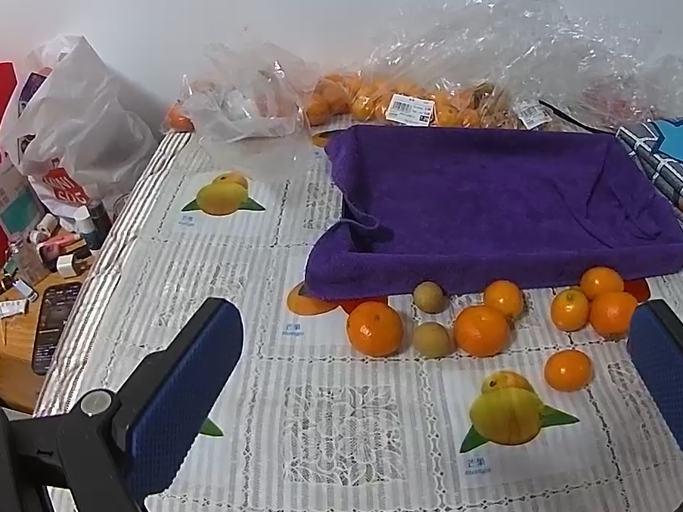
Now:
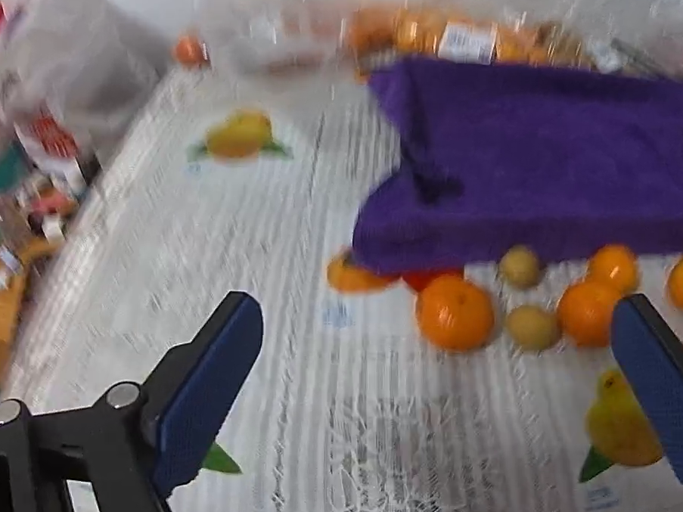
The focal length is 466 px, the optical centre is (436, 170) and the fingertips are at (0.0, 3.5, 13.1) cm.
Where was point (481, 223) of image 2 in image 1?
[402, 264]
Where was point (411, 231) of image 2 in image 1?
[347, 270]
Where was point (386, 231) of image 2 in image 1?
[328, 270]
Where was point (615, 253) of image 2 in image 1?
[503, 286]
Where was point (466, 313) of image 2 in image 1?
[380, 329]
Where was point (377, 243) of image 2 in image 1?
[321, 279]
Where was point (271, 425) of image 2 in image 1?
[244, 404]
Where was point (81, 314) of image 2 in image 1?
[102, 333]
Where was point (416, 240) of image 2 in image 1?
[351, 276]
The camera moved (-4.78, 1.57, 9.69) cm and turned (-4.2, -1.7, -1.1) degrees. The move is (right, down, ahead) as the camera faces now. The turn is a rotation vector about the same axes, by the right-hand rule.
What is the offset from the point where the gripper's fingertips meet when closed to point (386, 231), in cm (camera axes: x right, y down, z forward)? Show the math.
In image 1: (328, 270)
Lens distortion: too large to triangulate
Depth by eye ≈ 26.4 cm
Right of the camera = (x − centre x) × depth ÷ focal length = (386 − 436) × 26.4 ÷ 466 = -2.8 cm
Down from the camera = (y − centre y) × depth ÷ focal length = (231 − 170) × 26.4 ÷ 466 = 3.5 cm
Offset = (right, down, depth) − fingertips = (-2.8, 3.5, 26.4) − (0.0, 3.5, 13.1) = (-2.8, 0.0, 13.3) cm
Between the fingers? no
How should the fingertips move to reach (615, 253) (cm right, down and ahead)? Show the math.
In image 1: (503, 286)
Lens distortion: too large to triangulate
Depth by eye ≈ 26.6 cm
Right of the camera ≈ 10.9 cm
Down from the camera ≈ 5.1 cm
Offset = (right, down, depth) − fingertips = (10.9, 5.1, 26.6) − (0.0, 3.5, 13.1) = (10.9, 1.6, 13.5) cm
Between the fingers? no
